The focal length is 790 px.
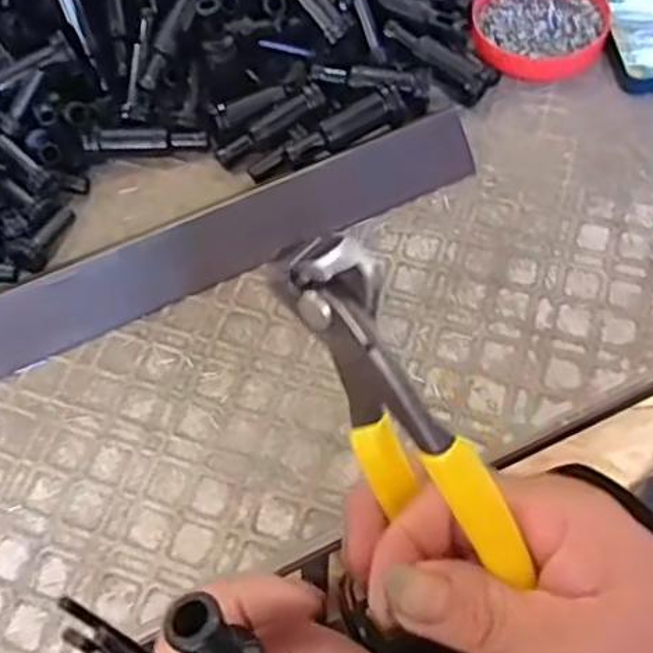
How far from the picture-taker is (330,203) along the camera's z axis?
410 mm

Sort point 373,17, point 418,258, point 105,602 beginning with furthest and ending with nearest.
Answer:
point 373,17
point 418,258
point 105,602

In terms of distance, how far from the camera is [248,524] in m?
0.337

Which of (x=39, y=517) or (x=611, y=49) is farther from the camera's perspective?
(x=611, y=49)

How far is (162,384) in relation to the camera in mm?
373

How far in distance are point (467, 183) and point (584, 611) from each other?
255 millimetres

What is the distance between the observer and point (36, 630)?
323 mm

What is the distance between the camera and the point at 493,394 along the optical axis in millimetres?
354

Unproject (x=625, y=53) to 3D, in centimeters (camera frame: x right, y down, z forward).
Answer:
(17.4, -15.9, 44.8)

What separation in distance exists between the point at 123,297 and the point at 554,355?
20.9 centimetres

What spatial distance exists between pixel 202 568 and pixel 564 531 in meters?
0.166

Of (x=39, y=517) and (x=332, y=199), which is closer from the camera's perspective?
(x=39, y=517)

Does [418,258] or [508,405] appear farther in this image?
[418,258]

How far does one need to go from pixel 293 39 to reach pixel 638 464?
78.8cm

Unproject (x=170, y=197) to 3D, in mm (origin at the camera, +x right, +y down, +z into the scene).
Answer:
(-85, -71, 431)

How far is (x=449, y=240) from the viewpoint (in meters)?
0.400

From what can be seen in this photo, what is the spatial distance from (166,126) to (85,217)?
0.221 feet

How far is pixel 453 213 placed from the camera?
407 millimetres

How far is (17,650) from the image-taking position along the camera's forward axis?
32.0cm

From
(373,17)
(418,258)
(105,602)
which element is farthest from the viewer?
(373,17)

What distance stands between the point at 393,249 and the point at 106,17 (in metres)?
0.215

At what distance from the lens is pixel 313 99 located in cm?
43.0

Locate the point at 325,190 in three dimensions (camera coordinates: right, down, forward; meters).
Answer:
(0.000, -0.071, 0.409)
